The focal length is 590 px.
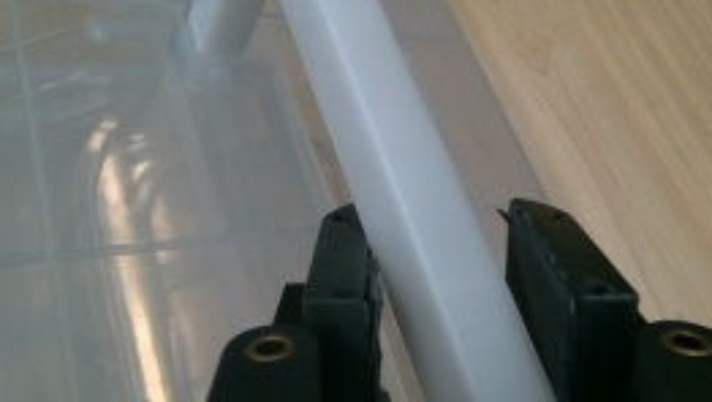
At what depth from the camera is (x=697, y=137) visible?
14.28 inches

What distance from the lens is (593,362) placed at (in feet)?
0.236

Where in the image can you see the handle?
(403, 191)

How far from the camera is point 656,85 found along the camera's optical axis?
1.243 ft

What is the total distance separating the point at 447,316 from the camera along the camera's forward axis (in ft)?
0.270

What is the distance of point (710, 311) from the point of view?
32.2cm

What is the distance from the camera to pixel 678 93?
1.231 ft

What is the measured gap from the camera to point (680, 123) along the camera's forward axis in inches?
14.46

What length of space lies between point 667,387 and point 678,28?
41.0cm

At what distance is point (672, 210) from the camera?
1.135 feet

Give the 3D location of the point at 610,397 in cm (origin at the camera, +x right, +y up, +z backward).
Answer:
(3.2, -2.5, -7.2)

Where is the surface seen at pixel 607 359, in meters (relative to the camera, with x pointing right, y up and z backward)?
(0.031, -0.020, -0.072)

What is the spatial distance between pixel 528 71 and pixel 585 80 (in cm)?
3.8
